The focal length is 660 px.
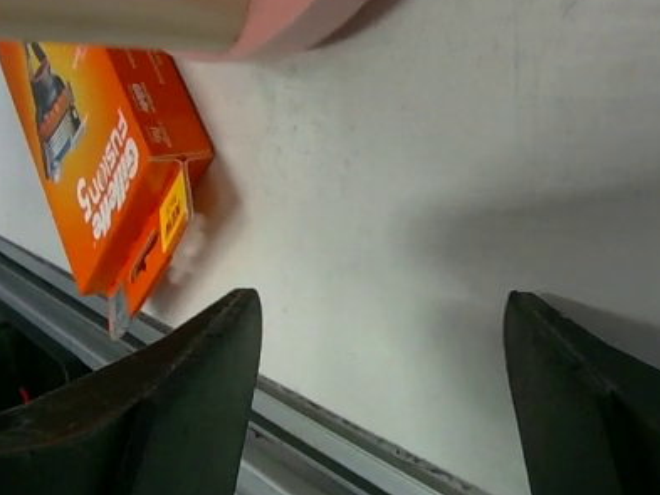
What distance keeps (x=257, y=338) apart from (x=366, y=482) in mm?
75

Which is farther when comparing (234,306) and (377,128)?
(377,128)

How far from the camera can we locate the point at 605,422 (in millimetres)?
79

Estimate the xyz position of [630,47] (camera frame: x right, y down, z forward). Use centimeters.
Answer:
(5.6, -3.7, 11.7)

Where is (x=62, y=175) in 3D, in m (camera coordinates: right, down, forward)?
(-0.116, -0.032, 0.298)

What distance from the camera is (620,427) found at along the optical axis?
0.075m

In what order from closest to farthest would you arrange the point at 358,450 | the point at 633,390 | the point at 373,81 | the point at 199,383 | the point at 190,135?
the point at 633,390 → the point at 199,383 → the point at 373,81 → the point at 358,450 → the point at 190,135

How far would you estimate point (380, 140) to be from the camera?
6.77 inches

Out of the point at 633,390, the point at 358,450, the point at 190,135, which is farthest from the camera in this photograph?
the point at 190,135

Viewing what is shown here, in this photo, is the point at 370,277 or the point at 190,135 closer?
the point at 370,277

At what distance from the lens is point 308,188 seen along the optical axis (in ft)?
0.654

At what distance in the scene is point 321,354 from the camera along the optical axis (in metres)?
0.208

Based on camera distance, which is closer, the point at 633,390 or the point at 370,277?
the point at 633,390

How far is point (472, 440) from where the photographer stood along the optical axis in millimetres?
164

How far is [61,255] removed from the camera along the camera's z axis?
1.247 ft

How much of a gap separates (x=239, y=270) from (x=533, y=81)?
0.134 m

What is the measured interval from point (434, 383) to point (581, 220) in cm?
6.2

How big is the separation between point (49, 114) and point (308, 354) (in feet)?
0.565

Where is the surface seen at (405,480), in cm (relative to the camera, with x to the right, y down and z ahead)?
(2.2, 6.6, 18.8)

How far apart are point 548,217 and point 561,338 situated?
0.121ft

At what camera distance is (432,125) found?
0.157m

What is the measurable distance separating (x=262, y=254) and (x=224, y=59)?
0.073 metres

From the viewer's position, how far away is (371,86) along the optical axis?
0.171 metres
